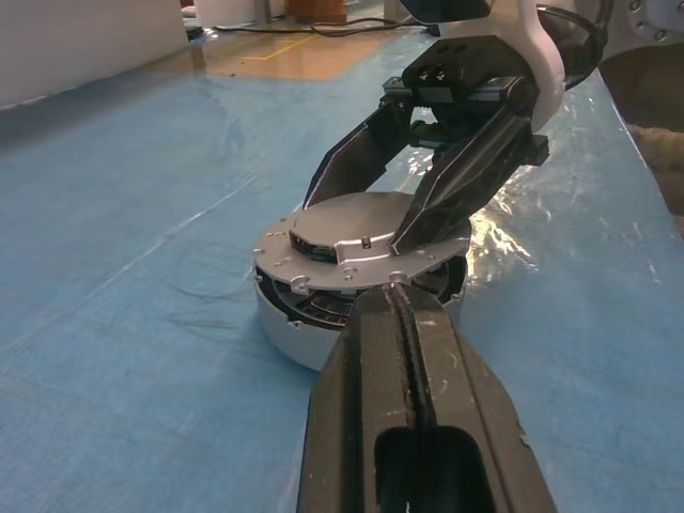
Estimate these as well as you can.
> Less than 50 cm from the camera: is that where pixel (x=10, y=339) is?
Yes.
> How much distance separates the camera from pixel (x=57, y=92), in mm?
620
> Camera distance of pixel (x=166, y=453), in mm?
149
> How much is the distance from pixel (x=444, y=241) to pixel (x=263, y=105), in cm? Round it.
41
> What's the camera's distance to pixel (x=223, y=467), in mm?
143
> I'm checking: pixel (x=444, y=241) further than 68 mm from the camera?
Yes.
